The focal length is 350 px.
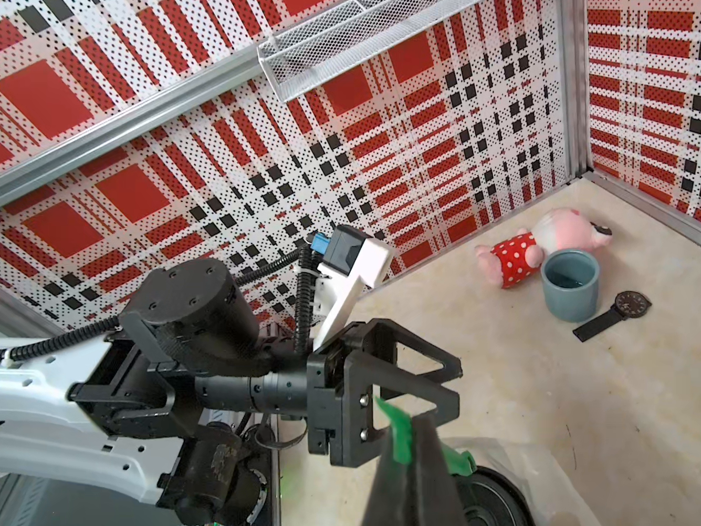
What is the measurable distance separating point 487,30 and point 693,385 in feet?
1.849

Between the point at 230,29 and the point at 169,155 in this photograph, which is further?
the point at 169,155

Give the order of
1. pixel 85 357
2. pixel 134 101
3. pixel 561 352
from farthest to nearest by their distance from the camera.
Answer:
pixel 134 101, pixel 561 352, pixel 85 357

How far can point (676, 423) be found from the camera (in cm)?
34.7

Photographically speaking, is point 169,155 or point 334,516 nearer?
point 334,516

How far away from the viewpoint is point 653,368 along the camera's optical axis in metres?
0.390

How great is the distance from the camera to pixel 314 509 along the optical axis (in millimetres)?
490

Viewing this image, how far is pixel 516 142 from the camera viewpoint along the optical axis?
2.188 ft

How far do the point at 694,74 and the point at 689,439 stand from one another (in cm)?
44.4

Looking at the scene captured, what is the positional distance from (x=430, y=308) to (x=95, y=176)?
1.801 feet

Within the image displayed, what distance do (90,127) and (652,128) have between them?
85.9cm

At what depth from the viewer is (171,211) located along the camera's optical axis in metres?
0.627

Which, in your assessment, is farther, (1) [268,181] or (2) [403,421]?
(1) [268,181]

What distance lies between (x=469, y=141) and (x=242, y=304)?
0.545 metres

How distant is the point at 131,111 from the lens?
519mm

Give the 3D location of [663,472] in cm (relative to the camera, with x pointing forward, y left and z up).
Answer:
(32.8, -33.0, -20.7)

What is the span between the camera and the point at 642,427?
36.0 cm

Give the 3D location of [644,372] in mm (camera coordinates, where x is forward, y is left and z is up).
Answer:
(392, -369, -130)

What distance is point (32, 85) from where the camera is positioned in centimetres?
50.8

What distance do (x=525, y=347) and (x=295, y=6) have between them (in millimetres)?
557

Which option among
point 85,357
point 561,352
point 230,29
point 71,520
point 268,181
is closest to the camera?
point 85,357

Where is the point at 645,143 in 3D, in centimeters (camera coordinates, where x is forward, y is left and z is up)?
(53.6, -51.6, 19.6)

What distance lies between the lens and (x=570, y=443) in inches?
15.23
